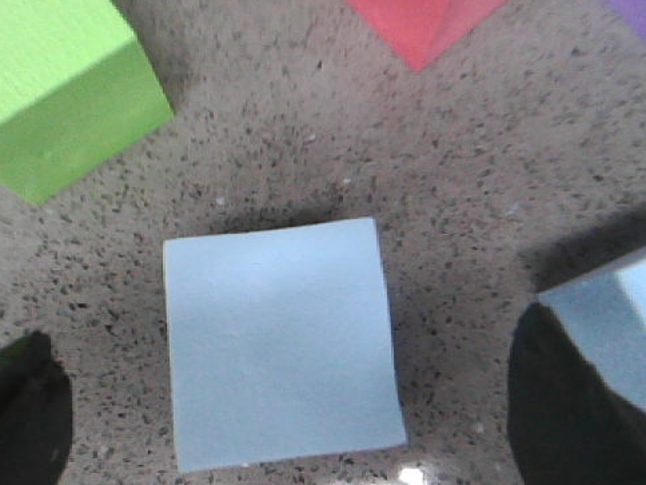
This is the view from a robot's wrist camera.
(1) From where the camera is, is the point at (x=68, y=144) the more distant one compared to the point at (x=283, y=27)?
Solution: No.
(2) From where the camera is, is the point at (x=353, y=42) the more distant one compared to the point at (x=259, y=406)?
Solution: Yes.
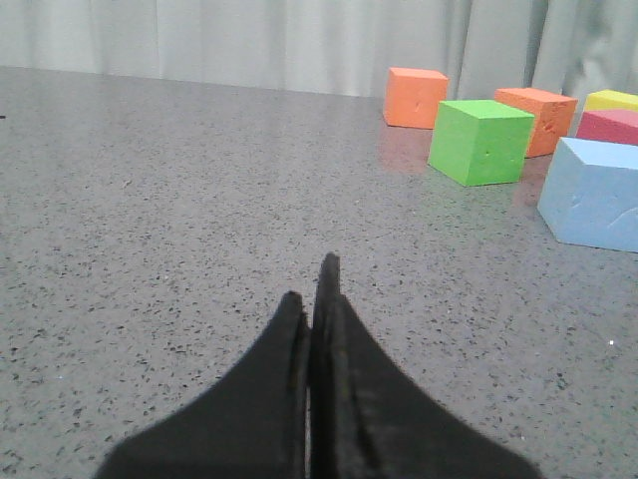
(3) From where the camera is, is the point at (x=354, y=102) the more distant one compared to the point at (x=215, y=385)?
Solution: Yes.
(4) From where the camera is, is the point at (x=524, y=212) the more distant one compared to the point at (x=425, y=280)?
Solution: Yes.
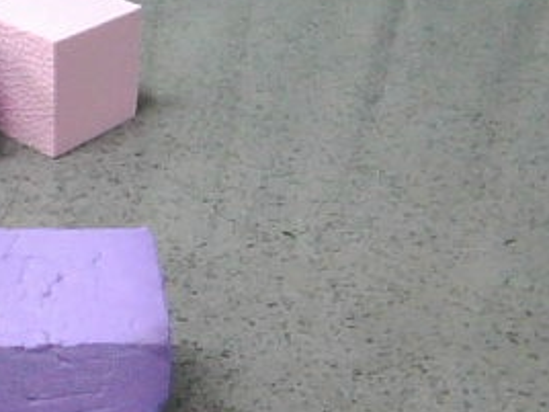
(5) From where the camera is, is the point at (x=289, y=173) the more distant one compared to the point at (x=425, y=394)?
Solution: Yes.
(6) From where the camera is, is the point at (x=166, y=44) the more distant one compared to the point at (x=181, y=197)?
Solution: Yes.
